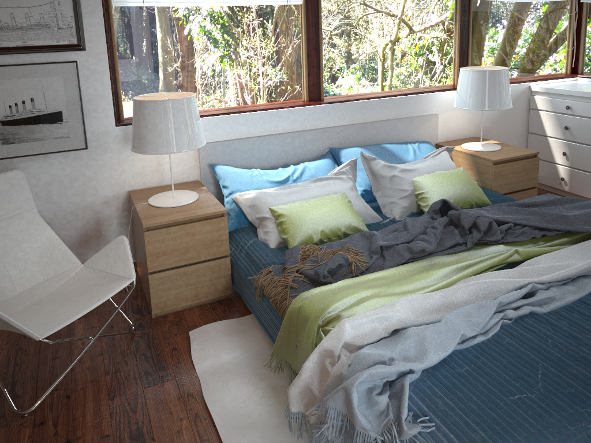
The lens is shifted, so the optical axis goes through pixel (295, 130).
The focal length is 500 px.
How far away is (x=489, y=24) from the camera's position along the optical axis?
164 inches

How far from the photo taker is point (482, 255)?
235cm

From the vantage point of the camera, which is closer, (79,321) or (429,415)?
(429,415)

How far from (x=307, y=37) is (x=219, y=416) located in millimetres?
2384

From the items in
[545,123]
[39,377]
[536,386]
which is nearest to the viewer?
[536,386]

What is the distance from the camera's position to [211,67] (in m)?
3.26

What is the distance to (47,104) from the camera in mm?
2743

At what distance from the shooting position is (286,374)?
2118 millimetres

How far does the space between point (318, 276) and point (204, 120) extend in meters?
1.35

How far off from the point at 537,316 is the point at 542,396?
455 mm

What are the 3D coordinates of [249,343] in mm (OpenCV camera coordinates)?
(-214, 983, 2318)

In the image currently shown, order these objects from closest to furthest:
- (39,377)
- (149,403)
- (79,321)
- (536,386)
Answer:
1. (536,386)
2. (149,403)
3. (39,377)
4. (79,321)

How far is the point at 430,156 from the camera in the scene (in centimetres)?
344

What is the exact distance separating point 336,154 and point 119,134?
1408 mm

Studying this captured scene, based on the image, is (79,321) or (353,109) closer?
(79,321)

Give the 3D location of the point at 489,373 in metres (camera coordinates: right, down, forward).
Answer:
(0.64, 0.80, 1.65)

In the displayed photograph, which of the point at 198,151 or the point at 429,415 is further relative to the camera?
the point at 198,151

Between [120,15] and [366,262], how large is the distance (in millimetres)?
1992

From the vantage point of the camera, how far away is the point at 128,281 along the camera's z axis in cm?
230

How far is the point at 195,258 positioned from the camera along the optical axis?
2.61 m

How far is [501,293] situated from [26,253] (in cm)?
216

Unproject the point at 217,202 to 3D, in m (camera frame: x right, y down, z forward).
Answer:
(-0.42, 0.40, 2.75)

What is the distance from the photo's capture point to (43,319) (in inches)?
81.2
